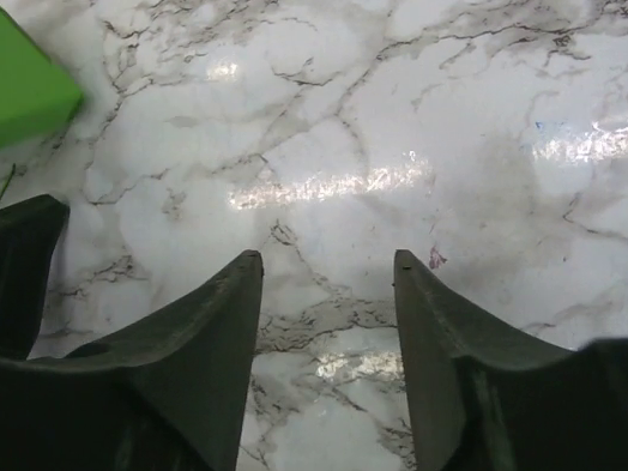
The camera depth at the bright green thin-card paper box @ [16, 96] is 22.3 cm.
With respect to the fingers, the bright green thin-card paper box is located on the left.
